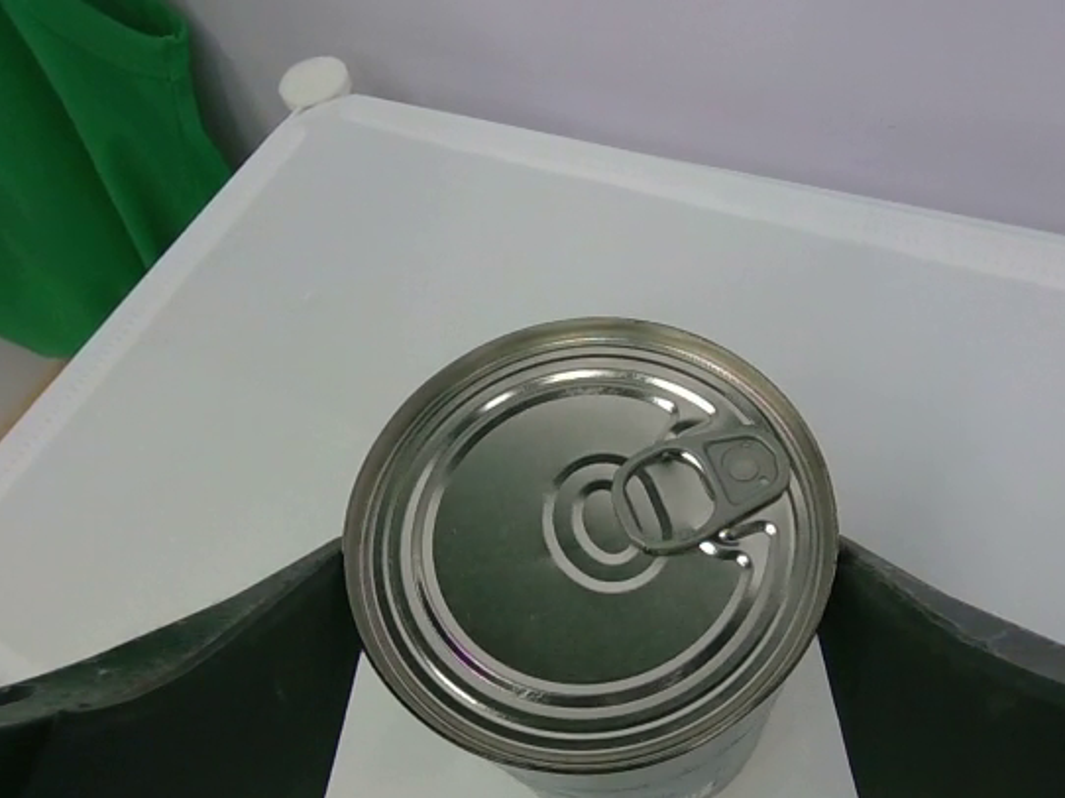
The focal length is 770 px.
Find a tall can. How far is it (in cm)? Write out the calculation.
Position in the image: (590, 531)
Endpoints: (379, 438), (797, 662)
Size in the image = √((797 - 379)² + (662 - 438)²) = 474 px
Real size ≈ 7.8 cm
Distance = focal length × real size / size in the image = 770 × 7.8 / 474 = 12.7 cm
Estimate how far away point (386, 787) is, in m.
0.223
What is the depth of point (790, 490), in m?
0.125
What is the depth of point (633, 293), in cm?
29.4
